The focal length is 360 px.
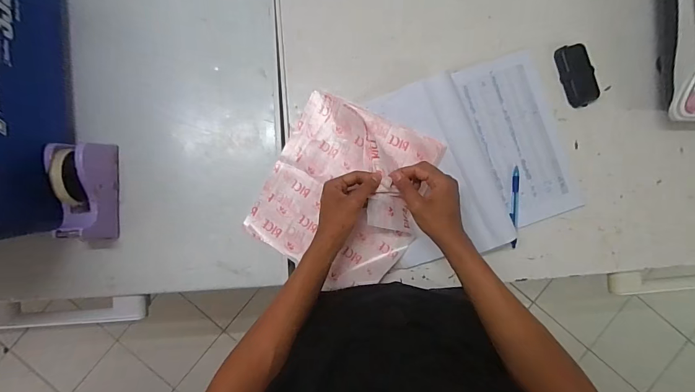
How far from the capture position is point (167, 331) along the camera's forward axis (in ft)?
4.987

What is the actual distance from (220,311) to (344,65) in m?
1.305

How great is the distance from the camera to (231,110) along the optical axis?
2.073ft

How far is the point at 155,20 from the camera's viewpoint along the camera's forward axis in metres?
0.629

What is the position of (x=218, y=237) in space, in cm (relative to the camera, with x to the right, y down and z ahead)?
(-22.9, 7.3, 63.7)

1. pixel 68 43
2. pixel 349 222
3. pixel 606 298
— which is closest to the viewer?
pixel 349 222

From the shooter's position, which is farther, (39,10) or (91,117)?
(91,117)

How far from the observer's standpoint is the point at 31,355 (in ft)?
4.822

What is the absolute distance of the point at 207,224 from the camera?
25.09 inches

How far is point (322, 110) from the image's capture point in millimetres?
625

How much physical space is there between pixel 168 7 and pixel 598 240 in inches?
34.35

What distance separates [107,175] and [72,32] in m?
0.260

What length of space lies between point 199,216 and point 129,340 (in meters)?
1.205

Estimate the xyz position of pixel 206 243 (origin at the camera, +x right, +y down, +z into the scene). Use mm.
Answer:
(-251, 84, 637)

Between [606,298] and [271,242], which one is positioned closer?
[271,242]

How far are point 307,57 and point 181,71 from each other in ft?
0.733

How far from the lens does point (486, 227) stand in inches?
23.01

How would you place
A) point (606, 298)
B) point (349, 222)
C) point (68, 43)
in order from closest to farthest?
point (349, 222) < point (68, 43) < point (606, 298)

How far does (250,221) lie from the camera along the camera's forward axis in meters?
0.621

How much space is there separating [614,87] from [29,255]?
129.9 cm

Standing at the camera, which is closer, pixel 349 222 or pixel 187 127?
pixel 349 222

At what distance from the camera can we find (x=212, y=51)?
63.2 centimetres

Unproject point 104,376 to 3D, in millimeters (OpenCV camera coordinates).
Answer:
(-1007, 747, 1484)
